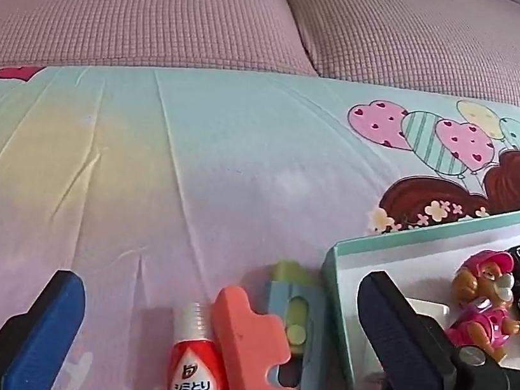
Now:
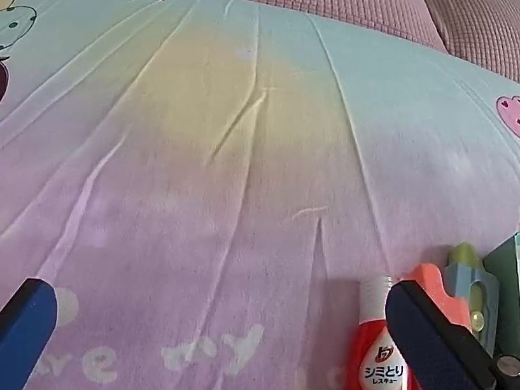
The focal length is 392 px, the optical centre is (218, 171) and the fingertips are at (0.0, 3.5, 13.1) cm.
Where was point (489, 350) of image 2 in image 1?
[314, 361]
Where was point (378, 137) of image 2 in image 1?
[200, 174]
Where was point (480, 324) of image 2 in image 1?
[299, 338]
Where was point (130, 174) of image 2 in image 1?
out of view
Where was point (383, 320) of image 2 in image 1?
[191, 341]
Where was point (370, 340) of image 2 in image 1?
[177, 360]
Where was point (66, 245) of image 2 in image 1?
out of view
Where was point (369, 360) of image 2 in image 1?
[177, 377]
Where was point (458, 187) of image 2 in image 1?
[289, 206]
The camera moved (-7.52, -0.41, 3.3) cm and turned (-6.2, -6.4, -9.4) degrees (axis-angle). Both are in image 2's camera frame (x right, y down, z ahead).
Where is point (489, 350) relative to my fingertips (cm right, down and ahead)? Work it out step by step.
Match in image 1: (314, 361)
Lens distortion: too large to triangulate
Depth by eye ~ 13.6 cm
Right of the camera ~ 12.6 cm
Down from the camera ~ 8.3 cm
Offset = (right, down, depth) - fingertips = (12.6, 8.3, 13.6) - (0.0, 3.5, 13.1) = (12.6, 4.8, 0.5) cm
If I closed now, would that point be between the fingertips? no
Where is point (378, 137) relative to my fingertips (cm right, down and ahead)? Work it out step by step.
Match in image 1: (200, 174)
Lens distortion: too large to triangulate
Depth by eye ~ 22.0 cm
Right of the camera ~ 9.6 cm
Down from the camera ~ -2.0 cm
Offset = (right, down, depth) - fingertips = (9.6, -2.0, 22.0) - (0.0, 3.5, 13.1) = (9.6, -5.5, 8.9) cm
If I closed now, would that point be between the fingertips? no
